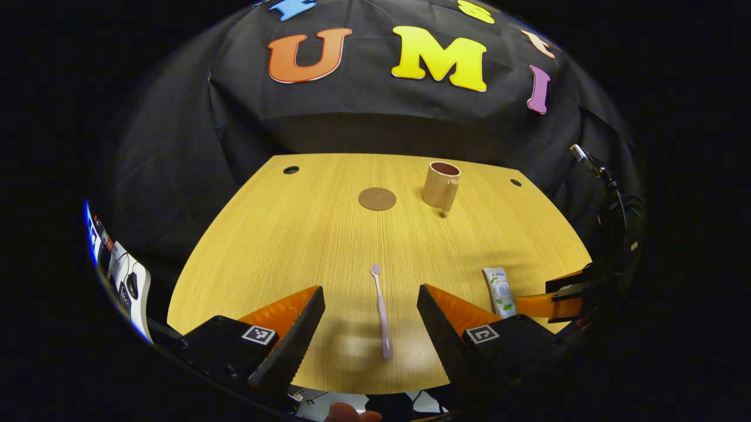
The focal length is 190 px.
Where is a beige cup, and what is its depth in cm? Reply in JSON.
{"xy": [441, 185], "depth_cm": 33.5}
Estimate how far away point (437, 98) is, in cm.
43.4
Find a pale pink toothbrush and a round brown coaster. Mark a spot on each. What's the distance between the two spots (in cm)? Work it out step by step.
Pale pink toothbrush: at (382, 310), depth ≈ 20.6 cm
Round brown coaster: at (377, 198), depth ≈ 39.3 cm
Difference in the image plane ≈ 17.6 cm
Depth difference = 39.3 − 20.6 = 18.7 cm
Distance = √(difference in the image plane² + depth difference²) = √(17.6² + 18.7²) = 25.7 cm
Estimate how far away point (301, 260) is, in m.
0.27
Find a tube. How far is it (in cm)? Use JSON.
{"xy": [500, 292], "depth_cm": 21.3}
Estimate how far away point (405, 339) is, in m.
0.18
